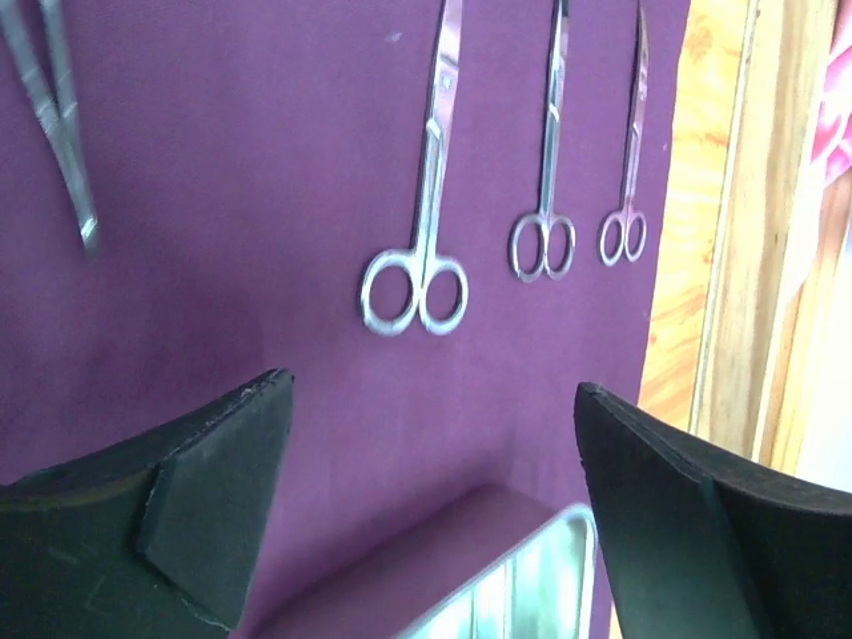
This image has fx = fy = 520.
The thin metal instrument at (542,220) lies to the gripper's right.
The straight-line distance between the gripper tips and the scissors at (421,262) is 5.6 centimeters.
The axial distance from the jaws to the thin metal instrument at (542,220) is 10.5 centimeters.
